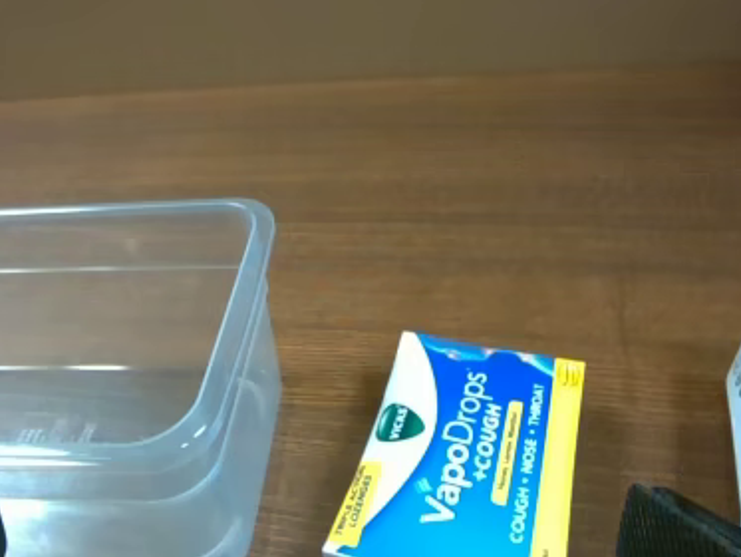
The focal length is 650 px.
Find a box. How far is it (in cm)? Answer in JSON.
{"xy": [445, 540], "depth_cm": 22.2}
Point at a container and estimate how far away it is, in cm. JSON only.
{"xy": [26, 347], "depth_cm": 34.2}
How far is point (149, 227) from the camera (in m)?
0.281
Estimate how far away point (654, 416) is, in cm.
28.7
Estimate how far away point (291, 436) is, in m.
0.302
